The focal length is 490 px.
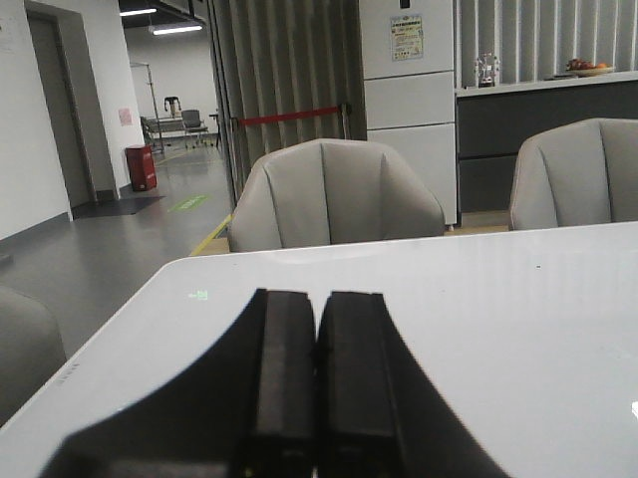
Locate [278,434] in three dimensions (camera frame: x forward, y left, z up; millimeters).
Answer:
(72, 6, -32)

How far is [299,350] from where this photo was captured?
0.092 m

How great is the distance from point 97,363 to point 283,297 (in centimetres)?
54.9

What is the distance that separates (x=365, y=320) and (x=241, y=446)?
0.134 feet

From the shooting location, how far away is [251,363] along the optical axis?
8.3cm

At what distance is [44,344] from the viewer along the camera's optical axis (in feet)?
2.277

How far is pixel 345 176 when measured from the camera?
3.882ft

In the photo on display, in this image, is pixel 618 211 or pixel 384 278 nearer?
pixel 384 278

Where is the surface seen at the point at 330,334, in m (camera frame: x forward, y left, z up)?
(0.095, -0.002, -0.023)

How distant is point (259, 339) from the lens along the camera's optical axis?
0.092 meters

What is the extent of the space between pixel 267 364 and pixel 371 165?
110.0 cm

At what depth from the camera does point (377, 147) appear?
1195mm

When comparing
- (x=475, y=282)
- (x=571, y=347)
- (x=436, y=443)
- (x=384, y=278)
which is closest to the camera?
(x=436, y=443)

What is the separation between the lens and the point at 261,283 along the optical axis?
0.769 metres

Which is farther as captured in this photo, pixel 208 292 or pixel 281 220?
pixel 281 220

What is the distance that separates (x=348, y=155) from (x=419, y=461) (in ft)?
3.731

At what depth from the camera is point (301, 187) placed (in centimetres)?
117.7

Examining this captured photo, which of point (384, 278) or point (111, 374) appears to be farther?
point (384, 278)

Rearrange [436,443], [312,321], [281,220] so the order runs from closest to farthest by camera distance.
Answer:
[436,443]
[312,321]
[281,220]

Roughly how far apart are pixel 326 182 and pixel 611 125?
642 millimetres

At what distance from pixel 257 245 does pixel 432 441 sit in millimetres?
1026

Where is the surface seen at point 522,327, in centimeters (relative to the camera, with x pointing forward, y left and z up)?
(55.9, -23.1, -12.5)

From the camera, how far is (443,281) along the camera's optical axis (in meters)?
0.707
